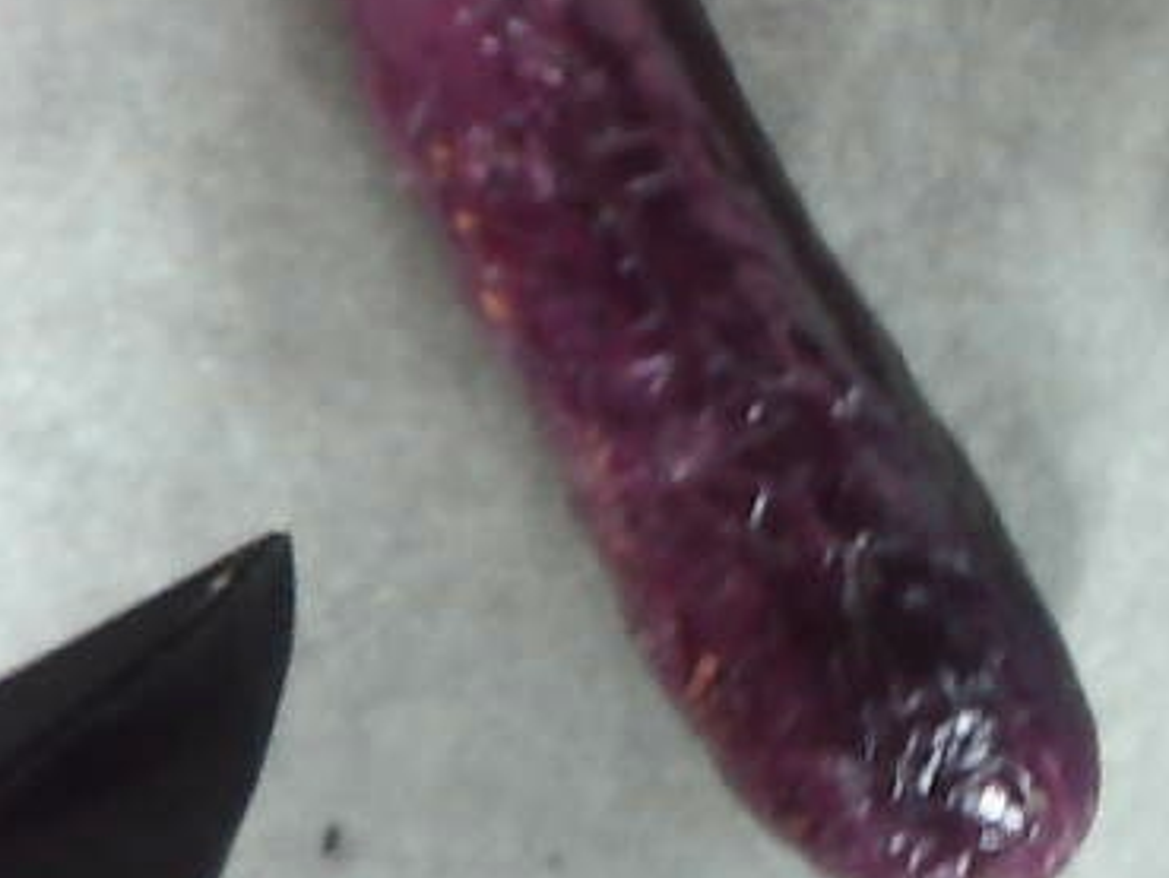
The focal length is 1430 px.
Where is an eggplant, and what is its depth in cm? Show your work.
Position in the image: (663, 280)
Opposite edges: (469, 289), (762, 130)
Span in pixels = sqrt((762 - 469)^2 + (289 - 130)^2) = 333 px
True span: about 3.4 cm
Distance = focal length * true span / span in pixels = 1430 * 3.4 / 333 = 14.6 cm
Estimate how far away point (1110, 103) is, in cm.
17.4
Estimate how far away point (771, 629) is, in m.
0.15
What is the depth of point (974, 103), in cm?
17.4
